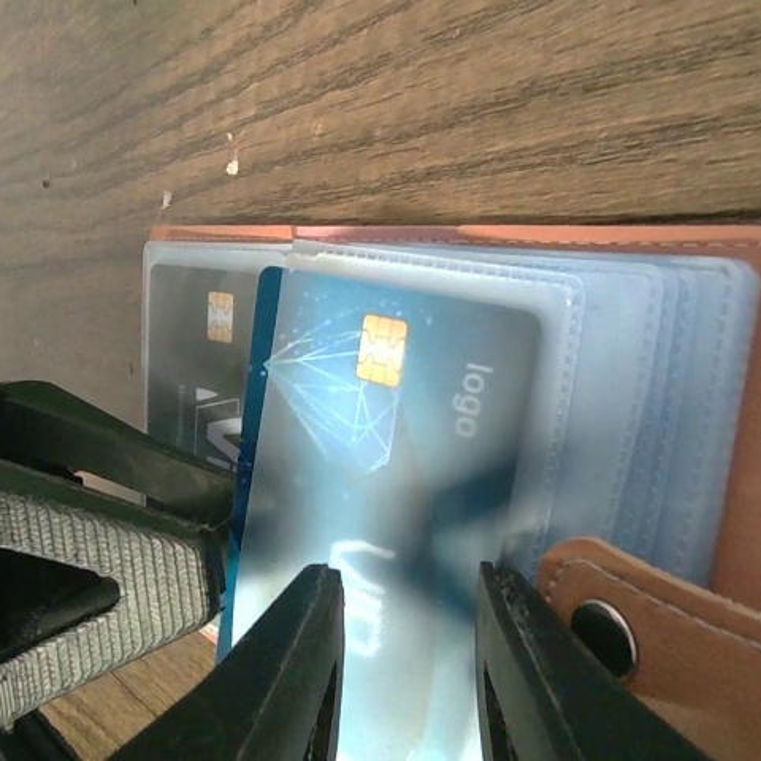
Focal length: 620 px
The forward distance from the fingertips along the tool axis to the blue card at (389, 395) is 19 millimetres.
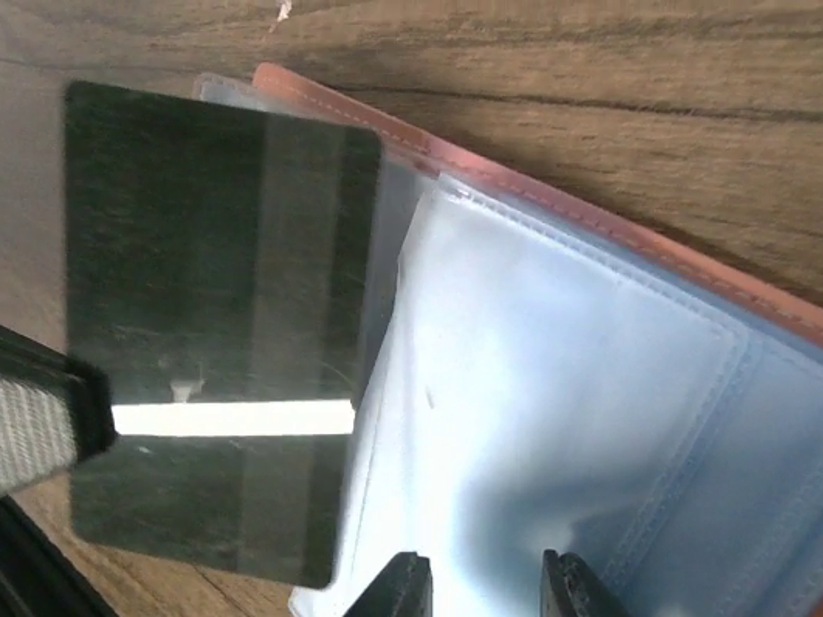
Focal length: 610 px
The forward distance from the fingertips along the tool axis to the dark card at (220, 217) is 27 millimetres.
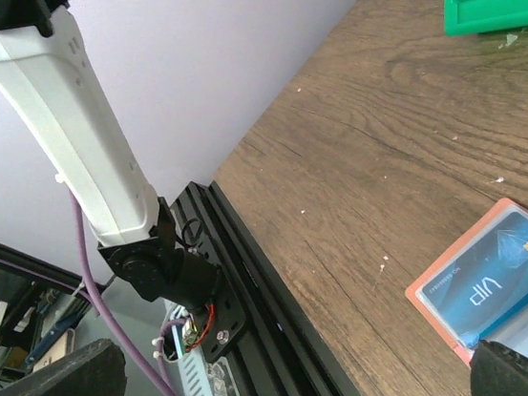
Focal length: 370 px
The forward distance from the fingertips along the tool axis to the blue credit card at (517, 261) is 140 millimetres.
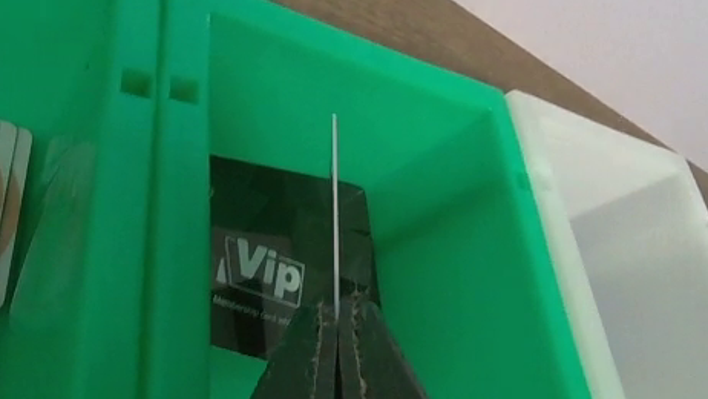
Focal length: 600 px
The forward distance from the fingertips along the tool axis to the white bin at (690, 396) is 99 millimetres.
